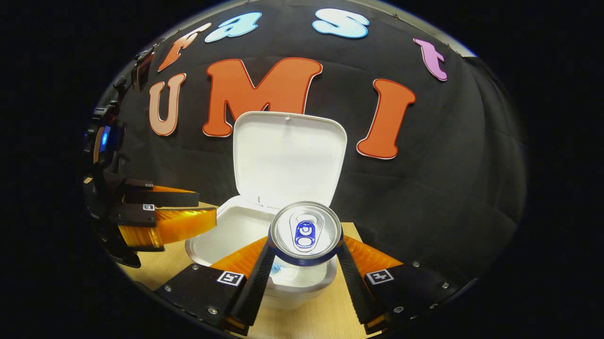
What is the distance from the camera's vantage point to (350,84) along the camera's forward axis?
1.107 ft

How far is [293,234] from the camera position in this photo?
0.111 meters

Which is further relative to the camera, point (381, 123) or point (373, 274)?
point (381, 123)

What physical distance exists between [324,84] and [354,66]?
11.3 centimetres

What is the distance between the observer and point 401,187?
0.512 metres

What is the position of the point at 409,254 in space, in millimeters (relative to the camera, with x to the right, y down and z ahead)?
(494, 424, 473)

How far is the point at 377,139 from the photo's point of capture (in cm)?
42.2

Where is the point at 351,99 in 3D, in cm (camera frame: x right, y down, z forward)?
(13.5, -23.7, 36.2)

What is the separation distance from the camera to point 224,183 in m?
0.539

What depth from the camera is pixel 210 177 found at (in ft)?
1.725

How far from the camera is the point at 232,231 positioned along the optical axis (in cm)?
24.9

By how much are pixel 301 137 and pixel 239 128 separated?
108 millimetres

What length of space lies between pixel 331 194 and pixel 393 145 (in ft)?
1.107

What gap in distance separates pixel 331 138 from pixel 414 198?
53.4cm

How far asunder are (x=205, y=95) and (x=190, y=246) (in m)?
0.476

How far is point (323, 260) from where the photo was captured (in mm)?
101

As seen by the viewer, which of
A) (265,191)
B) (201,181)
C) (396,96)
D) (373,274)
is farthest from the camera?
(201,181)

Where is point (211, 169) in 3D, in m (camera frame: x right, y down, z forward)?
(-0.351, -0.018, 0.503)

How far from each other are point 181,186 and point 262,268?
74.8 cm

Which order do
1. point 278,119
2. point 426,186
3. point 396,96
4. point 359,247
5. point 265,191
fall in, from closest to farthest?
point 359,247 < point 278,119 < point 265,191 < point 396,96 < point 426,186

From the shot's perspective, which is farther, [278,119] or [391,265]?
[278,119]

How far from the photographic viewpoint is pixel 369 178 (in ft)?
1.631
